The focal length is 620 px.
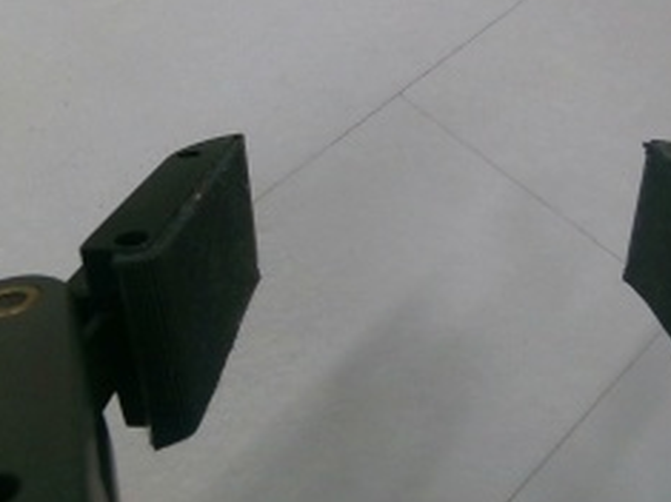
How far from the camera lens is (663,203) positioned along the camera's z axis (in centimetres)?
9.4

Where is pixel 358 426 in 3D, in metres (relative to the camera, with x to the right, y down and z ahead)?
(0.005, 0.036, 0.130)

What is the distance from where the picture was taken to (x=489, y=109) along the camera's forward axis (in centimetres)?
16.6

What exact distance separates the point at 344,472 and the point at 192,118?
10.7 cm

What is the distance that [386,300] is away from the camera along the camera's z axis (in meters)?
0.143

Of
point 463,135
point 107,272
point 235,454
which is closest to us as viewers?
point 107,272

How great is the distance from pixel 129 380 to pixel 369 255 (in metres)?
0.075

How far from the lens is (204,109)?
181 mm

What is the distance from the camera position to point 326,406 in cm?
13.3

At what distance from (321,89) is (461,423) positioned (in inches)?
3.98

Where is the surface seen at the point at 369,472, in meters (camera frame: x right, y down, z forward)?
(0.007, 0.044, 0.125)

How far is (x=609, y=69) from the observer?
0.166 metres

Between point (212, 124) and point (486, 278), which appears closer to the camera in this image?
point (486, 278)

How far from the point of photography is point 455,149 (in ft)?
0.526

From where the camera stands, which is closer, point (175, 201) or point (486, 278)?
point (175, 201)

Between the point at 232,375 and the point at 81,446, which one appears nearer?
the point at 81,446

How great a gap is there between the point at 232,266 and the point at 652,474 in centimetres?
8.9

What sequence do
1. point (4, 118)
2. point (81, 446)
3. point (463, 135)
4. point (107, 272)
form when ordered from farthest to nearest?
point (4, 118), point (463, 135), point (107, 272), point (81, 446)

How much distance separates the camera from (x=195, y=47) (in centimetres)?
19.4

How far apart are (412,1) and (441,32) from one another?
0.056ft

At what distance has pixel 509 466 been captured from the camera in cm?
12.1

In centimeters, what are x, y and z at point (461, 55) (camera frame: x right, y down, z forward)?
(3.7, -5.7, 17.7)
